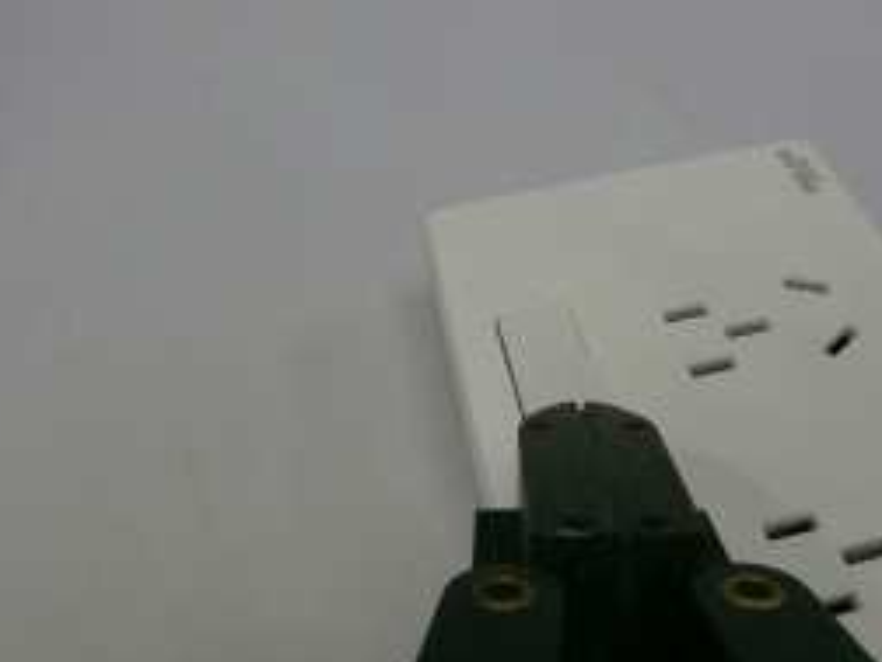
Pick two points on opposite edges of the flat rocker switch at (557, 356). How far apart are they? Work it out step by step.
Real size ≈ 1.3 cm
Edges: (510, 369), (584, 349)
Size in pixels = √((584 - 510)² + (369 - 349)²) = 77 px
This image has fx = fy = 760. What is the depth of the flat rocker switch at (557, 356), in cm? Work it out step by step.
Depth = focal length · real size / size in pixels = 760 · 1.3 / 77 = 12.8 cm
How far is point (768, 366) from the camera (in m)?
0.128
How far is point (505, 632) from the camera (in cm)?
6.5
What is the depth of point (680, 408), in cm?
12.4
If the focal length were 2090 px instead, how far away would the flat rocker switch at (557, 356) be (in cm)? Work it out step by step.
Depth = focal length · real size / size in pixels = 2090 · 1.3 / 77 = 35.3 cm
